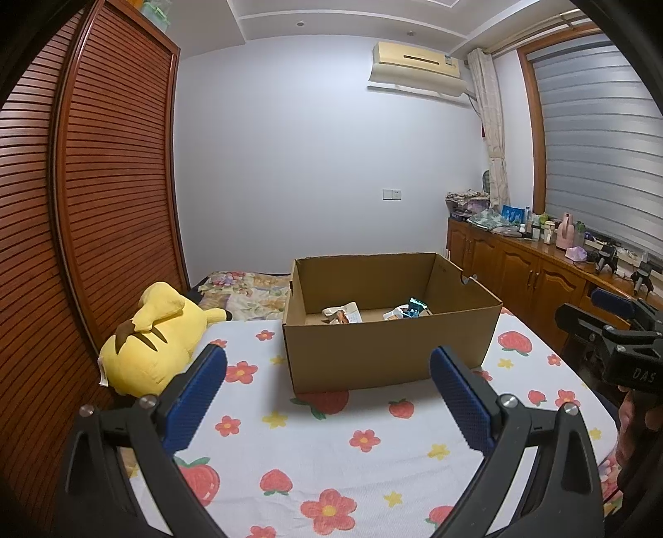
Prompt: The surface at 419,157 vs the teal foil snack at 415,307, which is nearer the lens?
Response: The teal foil snack at 415,307 is nearer the lens.

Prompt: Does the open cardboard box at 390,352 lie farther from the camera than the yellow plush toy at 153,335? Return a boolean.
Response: False

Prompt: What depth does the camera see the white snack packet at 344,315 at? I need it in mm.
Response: The white snack packet at 344,315 sits about 481 mm away.

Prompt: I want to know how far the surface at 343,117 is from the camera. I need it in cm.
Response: About 183.1 cm.

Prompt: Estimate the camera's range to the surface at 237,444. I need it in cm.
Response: About 24.7 cm.

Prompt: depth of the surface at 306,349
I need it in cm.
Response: Maybe 29.8 cm.

